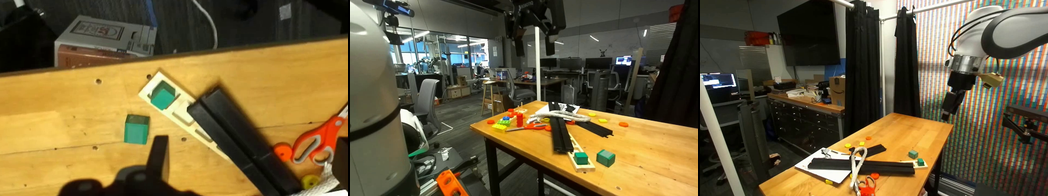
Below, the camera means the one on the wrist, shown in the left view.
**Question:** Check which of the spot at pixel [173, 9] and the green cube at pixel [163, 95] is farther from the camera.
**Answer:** spot at pixel [173, 9]

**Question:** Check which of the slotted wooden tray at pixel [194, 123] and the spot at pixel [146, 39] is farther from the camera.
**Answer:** spot at pixel [146, 39]

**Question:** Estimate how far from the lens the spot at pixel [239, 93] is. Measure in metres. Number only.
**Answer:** 0.500

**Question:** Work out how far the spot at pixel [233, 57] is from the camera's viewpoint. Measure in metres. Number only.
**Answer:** 0.472

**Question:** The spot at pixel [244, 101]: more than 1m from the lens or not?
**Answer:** No.

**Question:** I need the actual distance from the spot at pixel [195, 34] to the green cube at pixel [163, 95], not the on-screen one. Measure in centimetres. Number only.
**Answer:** 99.0

